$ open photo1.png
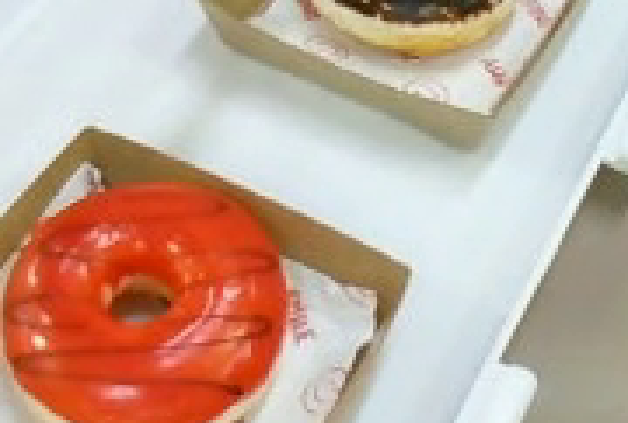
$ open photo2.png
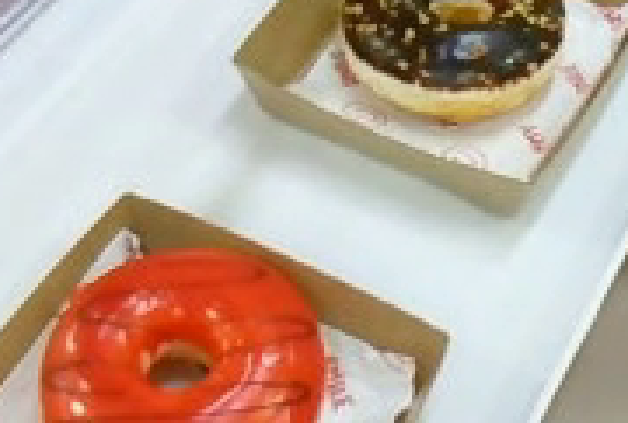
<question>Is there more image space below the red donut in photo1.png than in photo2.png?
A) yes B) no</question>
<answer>A) yes</answer>
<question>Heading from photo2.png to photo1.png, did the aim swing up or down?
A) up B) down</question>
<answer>B) down</answer>
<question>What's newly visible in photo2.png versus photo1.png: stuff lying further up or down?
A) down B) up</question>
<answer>B) up</answer>
